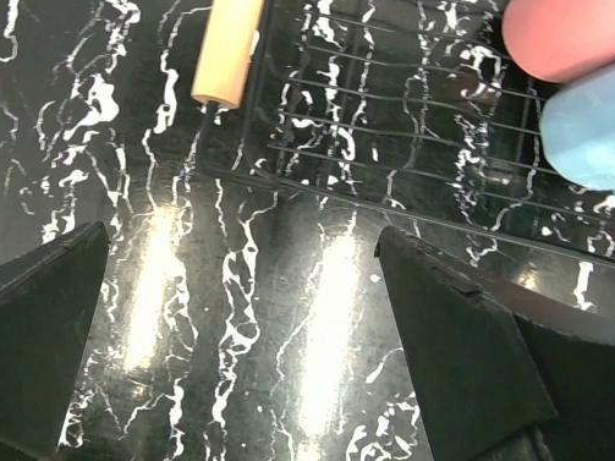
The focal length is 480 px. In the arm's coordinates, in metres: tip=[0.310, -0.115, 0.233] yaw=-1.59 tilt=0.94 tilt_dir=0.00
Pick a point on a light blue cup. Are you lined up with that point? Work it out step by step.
Light blue cup: pixel (589, 121)
Spot straight below the gripper: (255, 218)
Error right in the image ~ 0.210 m
Error up in the image ~ 0.063 m
Image right, in the arm's axes = (cos(yaw), sin(yaw)) = (cos(-1.59), sin(-1.59)) = (-0.019, -1.000)
Image up, in the arm's axes = (-sin(yaw), cos(yaw)) = (1.000, -0.019)
Move = error right * image right + error up * image up = 0.210 * (-0.019, -1.000) + 0.063 * (1.000, -0.019) = (0.059, -0.211) m
Target = tip + move = (0.310, -0.115) + (0.059, -0.211) = (0.369, -0.326) m
Distance to move = sqrt(0.059**2 + (-0.211)**2) = 0.219 m
Lined up (within 0.02 m)? 0.219 >= 0.02, so no
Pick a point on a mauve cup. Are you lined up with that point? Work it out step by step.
Mauve cup: pixel (574, 21)
Spot straight below the gripper: (255, 218)
Error right in the image ~ 0.194 m
Error up in the image ~ 0.122 m
Image right, in the arm's axes = (cos(yaw), sin(yaw)) = (cos(-1.59), sin(-1.59)) = (-0.019, -1.000)
Image up, in the arm's axes = (-sin(yaw), cos(yaw)) = (1.000, -0.019)
Move = error right * image right + error up * image up = 0.194 * (-0.019, -1.000) + 0.122 * (1.000, -0.019) = (0.118, -0.196) m
Target = tip + move = (0.310, -0.115) + (0.118, -0.196) = (0.428, -0.311) m
Distance to move = sqrt(0.118**2 + (-0.196)**2) = 0.229 m
Lined up (within 0.02 m)? 0.229 >= 0.02, so no
